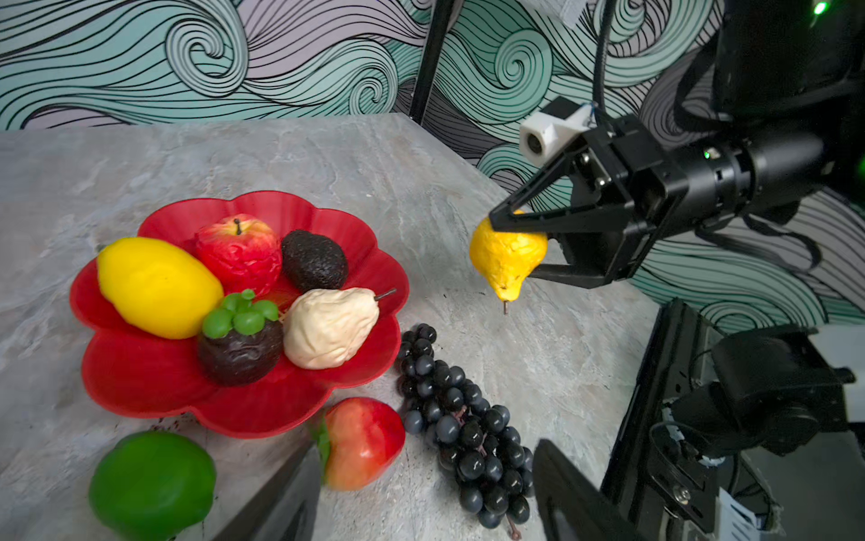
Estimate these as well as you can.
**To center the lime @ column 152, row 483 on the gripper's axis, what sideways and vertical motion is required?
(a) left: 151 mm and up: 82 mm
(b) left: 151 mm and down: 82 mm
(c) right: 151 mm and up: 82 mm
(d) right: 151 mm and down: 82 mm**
b

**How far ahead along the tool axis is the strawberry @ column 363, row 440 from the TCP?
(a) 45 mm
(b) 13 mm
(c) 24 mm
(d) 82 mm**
d

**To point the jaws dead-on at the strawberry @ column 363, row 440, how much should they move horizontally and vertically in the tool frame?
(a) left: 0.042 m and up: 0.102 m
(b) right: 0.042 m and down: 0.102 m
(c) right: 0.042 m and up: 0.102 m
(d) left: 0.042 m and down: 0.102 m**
d

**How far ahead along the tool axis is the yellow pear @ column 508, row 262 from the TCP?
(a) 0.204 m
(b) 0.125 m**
b

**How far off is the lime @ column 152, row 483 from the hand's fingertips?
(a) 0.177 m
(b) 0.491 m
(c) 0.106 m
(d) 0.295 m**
a

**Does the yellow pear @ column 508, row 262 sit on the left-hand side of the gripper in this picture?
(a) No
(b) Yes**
a

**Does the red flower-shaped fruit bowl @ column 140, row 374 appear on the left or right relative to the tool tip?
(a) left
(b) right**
a

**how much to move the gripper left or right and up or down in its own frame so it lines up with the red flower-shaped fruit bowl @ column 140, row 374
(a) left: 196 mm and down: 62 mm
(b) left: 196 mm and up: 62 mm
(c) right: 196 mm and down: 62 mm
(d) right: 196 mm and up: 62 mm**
a

